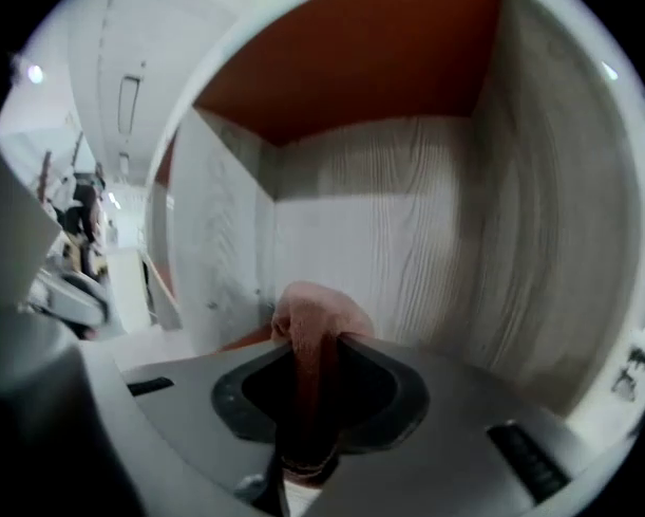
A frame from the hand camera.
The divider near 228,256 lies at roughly 168 millimeters from the camera.
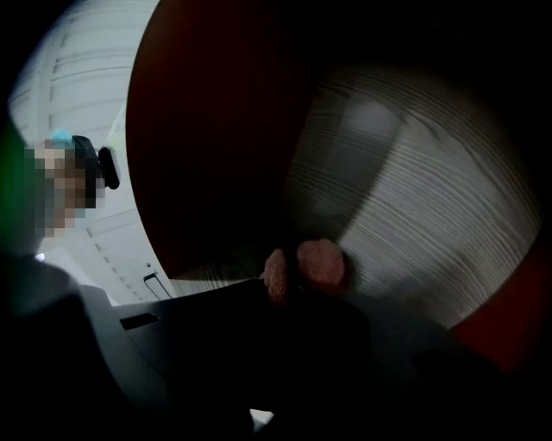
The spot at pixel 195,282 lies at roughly 101 millimeters from the camera.
